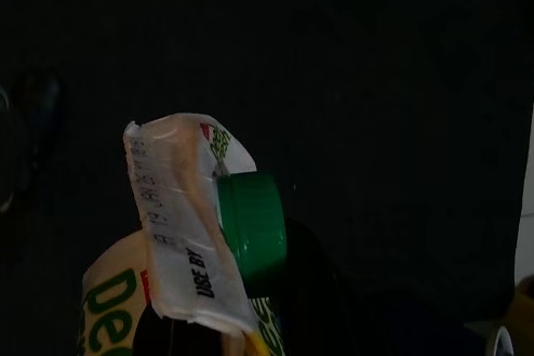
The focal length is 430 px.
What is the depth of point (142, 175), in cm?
9.0
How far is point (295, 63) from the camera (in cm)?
64.3
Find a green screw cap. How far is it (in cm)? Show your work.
Location: (251, 209)
Endpoints: (246, 174), (261, 295)
Size in pixels = √((261 − 246)² + (295 − 174)²) = 122 px
Physical size ≈ 2.5 cm
Distance = focal length × physical size ÷ size in pixels = 430 × 2.5 ÷ 122 = 8.8 cm
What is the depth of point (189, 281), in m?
0.07
